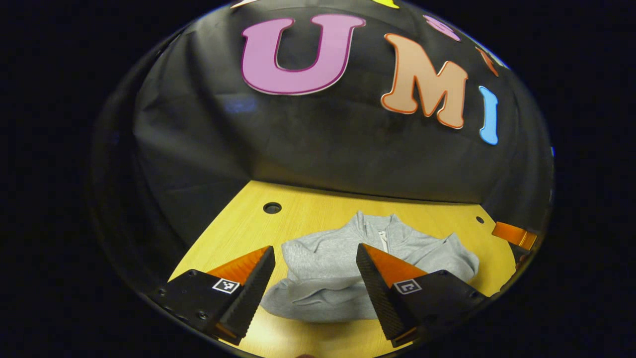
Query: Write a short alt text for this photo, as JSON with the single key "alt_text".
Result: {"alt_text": "Fisheye view of a gripper over a grey garment on a table, with colourful letters on a black backdrop behind."}
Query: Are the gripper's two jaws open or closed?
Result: The jaws are open, with a clear gap between them.
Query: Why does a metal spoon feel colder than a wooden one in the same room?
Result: Metal conducts heat away from your hand faster than wood does.
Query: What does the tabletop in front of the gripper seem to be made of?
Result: It seems to be made of wood or a wood-look material.
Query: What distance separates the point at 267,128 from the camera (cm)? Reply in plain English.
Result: The z-distance from the camera to the point at 267,128 is 36.6 centimetres.
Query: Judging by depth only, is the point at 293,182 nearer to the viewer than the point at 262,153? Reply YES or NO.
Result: NO.
